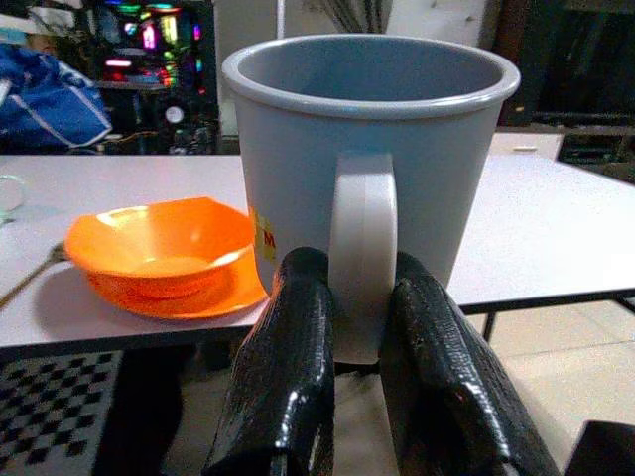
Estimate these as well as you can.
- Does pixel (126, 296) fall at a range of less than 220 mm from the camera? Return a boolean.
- false
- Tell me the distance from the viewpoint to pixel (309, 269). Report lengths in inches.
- about 3.4 in
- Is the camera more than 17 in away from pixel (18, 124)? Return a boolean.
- true
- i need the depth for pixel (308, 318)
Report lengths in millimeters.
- about 65 mm
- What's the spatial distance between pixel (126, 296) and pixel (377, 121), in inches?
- about 13.5 in
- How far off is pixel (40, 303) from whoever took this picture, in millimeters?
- about 365 mm
